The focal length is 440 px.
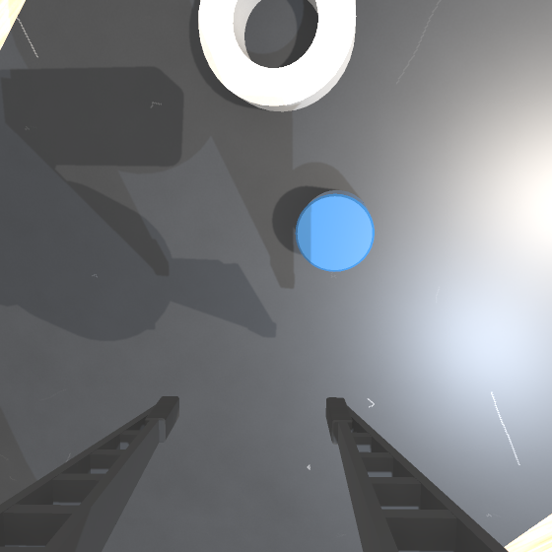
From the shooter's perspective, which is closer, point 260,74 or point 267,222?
point 260,74

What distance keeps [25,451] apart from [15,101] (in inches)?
7.62

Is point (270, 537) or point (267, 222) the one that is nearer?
point (267, 222)

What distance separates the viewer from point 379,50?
175 mm

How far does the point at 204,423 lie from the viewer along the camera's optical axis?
9.11 inches

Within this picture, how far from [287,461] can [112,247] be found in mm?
141

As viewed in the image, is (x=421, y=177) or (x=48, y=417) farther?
(x=48, y=417)

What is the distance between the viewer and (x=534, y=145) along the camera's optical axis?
0.573ft

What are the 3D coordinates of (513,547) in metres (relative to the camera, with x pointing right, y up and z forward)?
(0.120, -0.137, 0.221)

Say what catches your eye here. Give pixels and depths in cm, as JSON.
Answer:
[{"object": "cylinder", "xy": [335, 231], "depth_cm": 16.9}]

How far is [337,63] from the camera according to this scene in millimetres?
161

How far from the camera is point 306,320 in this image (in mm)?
208

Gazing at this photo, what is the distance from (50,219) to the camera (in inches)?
8.52

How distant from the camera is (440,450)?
8.41 inches

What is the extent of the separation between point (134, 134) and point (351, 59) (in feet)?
0.33

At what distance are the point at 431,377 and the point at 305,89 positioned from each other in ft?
0.46

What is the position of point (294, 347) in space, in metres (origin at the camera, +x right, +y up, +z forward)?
(0.009, -0.035, 0.213)

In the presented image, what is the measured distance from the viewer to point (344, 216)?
167mm
